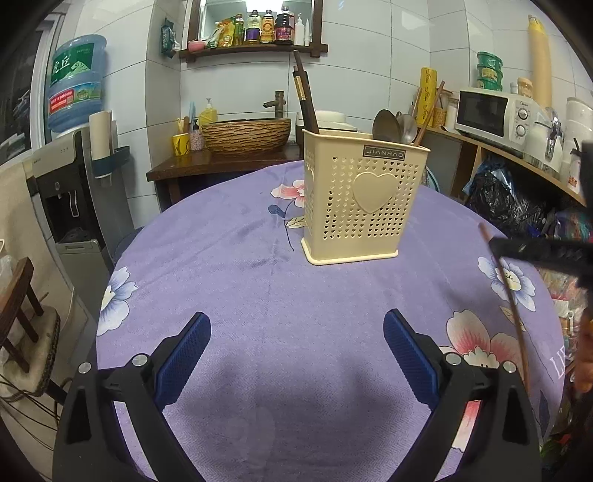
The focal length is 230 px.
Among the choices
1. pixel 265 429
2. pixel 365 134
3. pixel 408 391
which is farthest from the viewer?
pixel 365 134

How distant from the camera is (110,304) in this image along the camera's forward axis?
19.6cm

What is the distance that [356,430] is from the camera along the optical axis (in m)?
0.12

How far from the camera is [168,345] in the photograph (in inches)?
3.02

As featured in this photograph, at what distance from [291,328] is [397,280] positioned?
0.15 meters

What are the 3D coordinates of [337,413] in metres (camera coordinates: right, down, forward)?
(0.030, 0.123, 0.135)

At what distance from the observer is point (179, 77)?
2.729 feet

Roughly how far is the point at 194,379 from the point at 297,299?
0.426ft

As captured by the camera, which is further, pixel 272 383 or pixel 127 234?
pixel 127 234

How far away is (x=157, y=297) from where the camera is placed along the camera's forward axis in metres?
0.22

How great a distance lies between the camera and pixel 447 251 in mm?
315

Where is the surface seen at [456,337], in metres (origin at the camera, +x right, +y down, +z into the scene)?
(0.170, 0.094, 0.185)

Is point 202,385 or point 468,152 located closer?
point 202,385

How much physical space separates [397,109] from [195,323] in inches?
58.29

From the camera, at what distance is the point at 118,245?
2.422ft

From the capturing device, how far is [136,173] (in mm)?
747

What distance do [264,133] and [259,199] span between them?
45.9 cm
